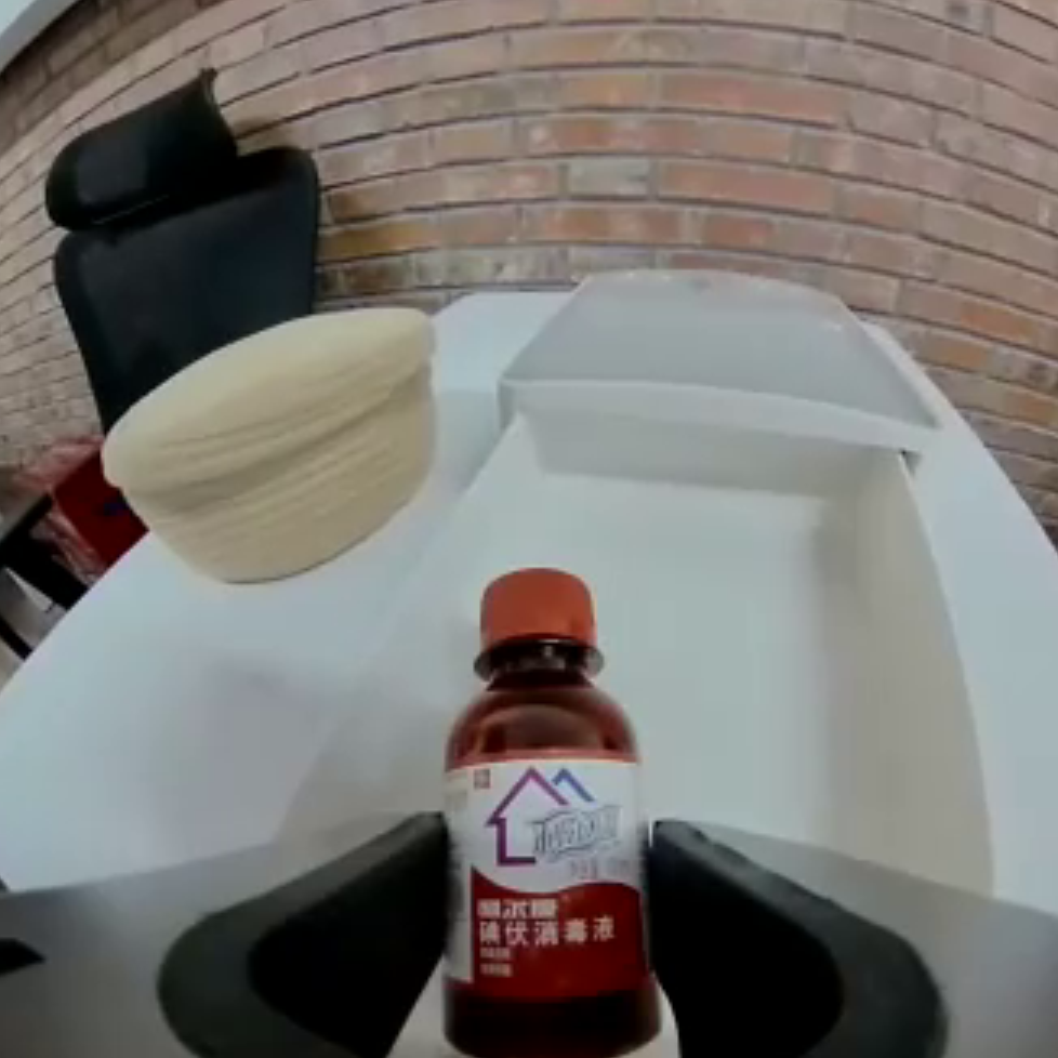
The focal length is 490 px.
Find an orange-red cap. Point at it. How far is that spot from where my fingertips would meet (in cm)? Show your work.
Where the fingertips would meet: at (517, 819), depth ≈ 10.7 cm
Orange-red cap: at (527, 602), depth ≈ 11.1 cm
Forward = object depth - fingertip depth = 11.1 - 10.7 = 0.4 cm
Right of the fingertips ≈ 0.2 cm
Down from the fingertips ≈ -5.0 cm
Total distance = √(forward² + right² + down²) = √(0.4² + 0.2² + (-5.0)²) = 5.0 cm
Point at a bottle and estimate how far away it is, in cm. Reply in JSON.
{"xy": [550, 978], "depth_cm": 7.5}
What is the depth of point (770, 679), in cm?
17.3
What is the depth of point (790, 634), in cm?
18.5
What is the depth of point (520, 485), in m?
0.229
